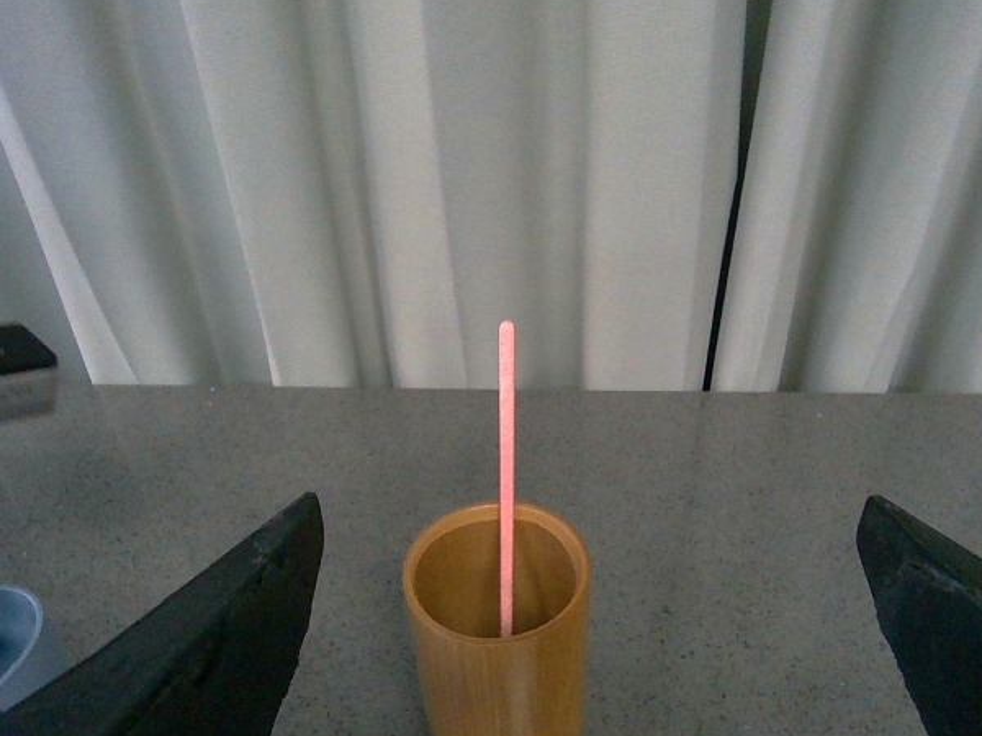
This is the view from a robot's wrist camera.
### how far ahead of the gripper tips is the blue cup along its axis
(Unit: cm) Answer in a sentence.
Measured along the approach axis, the fingertips are short of the blue cup by 11 centimetres.

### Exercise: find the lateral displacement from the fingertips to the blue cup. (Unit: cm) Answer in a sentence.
Compared with the fingertips, the blue cup sits off to the side by 22 centimetres to the left.

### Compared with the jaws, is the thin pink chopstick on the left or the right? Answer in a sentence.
The side of the gripper that the thin pink chopstick is on is the left.

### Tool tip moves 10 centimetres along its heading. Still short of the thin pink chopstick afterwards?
yes

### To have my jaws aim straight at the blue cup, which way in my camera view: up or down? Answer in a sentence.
To aim directly at the blue cup, the end effector must shift, in its own camera frame, down.

